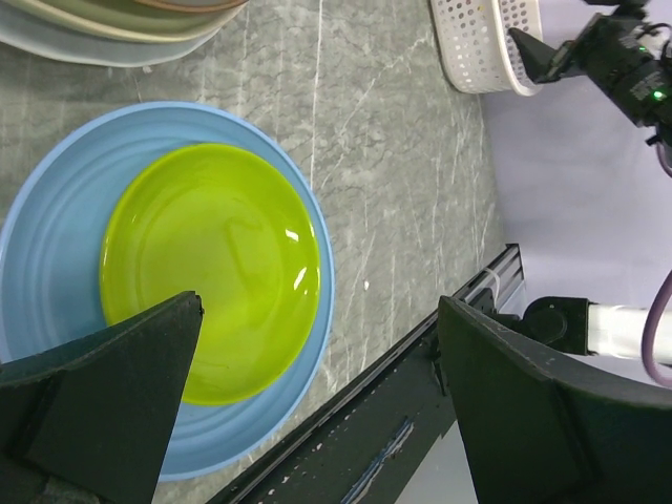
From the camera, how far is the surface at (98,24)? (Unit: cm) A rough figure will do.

15 cm

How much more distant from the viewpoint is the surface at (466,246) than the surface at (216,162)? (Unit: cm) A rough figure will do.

34 cm

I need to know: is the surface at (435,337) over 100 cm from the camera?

no

